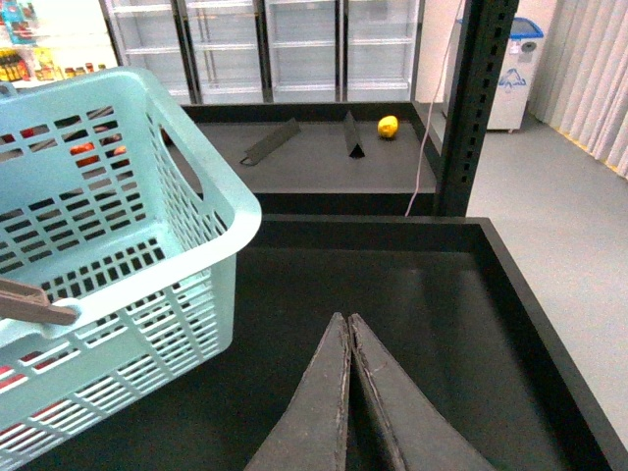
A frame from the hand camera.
Camera distance of pixel column 269, row 152? No need to be exact.
=> Roughly 1249 mm from the viewpoint.
Pixel column 86, row 122 is how far from the camera? No need to be exact.
=> Its depth is about 391 mm.
What depth does the camera see the black upright post near column 476, row 97 at? No need to be exact. Don't guess: give 'none' if it isn't shown.
=> 650 mm, roughly.
Where in the image can you see any black tray floor? Don't guess: give 'none' if it isn't shown.
=> column 412, row 294
Find the basket. Give the pixel, then the depth in mm. Don't guess: give 'none' if it isn't shown.
=> column 147, row 244, 474 mm
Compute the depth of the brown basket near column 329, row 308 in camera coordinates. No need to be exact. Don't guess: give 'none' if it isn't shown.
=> none
